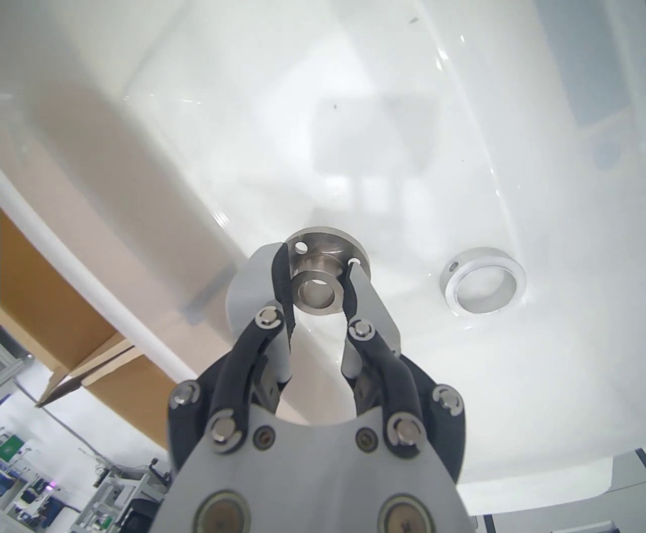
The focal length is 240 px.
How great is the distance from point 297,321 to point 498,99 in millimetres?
200

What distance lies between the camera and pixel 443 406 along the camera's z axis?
0.219ft

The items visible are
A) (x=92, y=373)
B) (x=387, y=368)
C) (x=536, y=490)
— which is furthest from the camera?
(x=536, y=490)

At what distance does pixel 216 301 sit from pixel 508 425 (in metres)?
0.305

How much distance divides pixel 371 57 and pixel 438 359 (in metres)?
0.221

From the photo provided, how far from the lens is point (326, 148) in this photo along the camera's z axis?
0.147 meters

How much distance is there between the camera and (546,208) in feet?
0.449

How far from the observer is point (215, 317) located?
15.6 centimetres

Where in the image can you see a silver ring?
[483,289]

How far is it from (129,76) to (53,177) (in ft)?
0.300

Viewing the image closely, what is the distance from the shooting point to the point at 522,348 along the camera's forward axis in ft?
0.608

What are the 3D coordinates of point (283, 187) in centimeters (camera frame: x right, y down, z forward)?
(-2.2, -5.6, 16.4)

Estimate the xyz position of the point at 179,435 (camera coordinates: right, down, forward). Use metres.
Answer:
(-0.036, 0.044, 0.062)

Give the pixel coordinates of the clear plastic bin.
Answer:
[404, 126]

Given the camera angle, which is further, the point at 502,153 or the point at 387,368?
the point at 502,153

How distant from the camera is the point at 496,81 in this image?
0.115m

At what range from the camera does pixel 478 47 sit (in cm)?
11.0

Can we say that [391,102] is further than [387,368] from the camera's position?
Yes

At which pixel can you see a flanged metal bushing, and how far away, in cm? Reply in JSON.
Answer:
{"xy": [323, 267], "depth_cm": 12.7}

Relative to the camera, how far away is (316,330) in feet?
0.713
